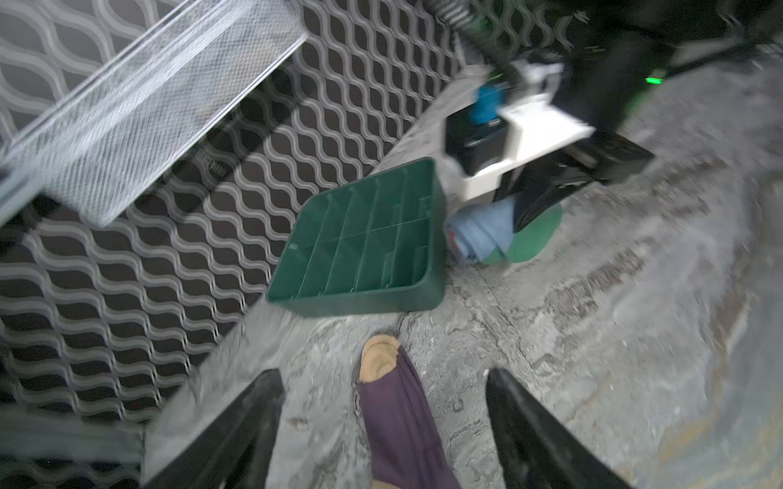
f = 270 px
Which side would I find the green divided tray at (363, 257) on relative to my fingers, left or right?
Going by the photo, left.

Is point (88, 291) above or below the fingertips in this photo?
In the photo, point (88, 291) is above the fingertips.

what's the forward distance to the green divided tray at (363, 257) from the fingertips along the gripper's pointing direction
0.311m in the pointing direction.

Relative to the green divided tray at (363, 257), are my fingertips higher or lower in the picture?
The fingertips are lower in the picture.

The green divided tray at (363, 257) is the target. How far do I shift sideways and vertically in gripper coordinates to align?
The gripper should go 0.031m left and 0.142m down.

